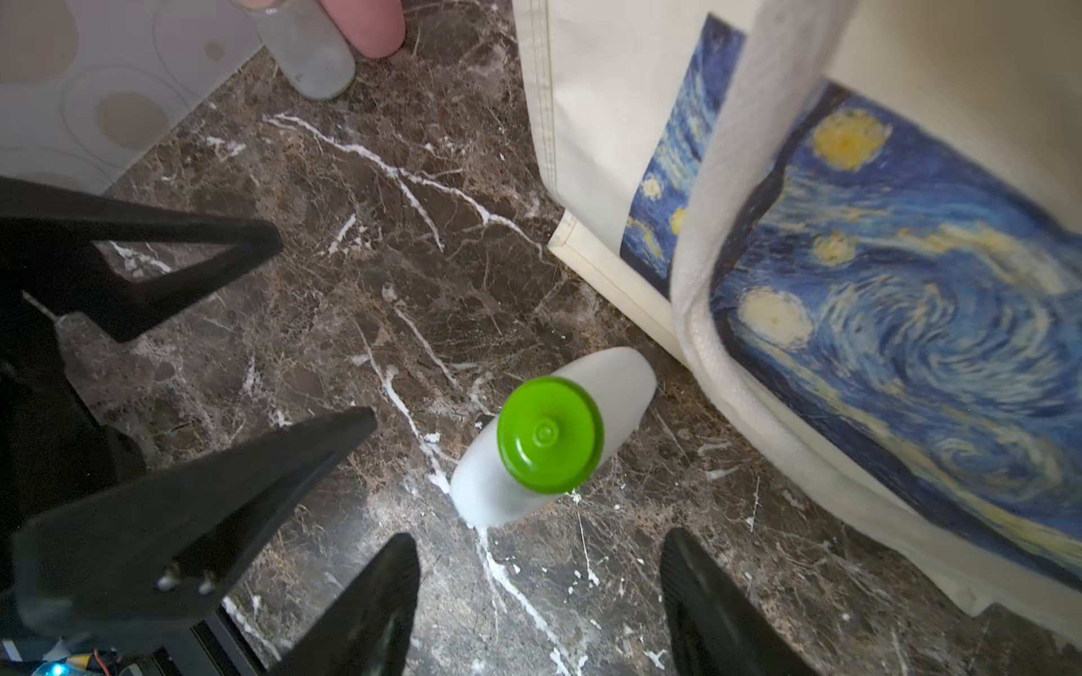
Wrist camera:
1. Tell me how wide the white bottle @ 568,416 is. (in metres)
About 0.025 metres
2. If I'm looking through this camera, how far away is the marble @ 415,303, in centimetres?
About 31.4 centimetres
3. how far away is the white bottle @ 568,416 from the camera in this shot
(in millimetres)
About 89 millimetres
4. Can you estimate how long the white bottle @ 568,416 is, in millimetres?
About 85 millimetres
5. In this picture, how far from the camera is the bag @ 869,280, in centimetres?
About 12.8 centimetres
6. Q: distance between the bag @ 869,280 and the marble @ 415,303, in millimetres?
About 284 millimetres
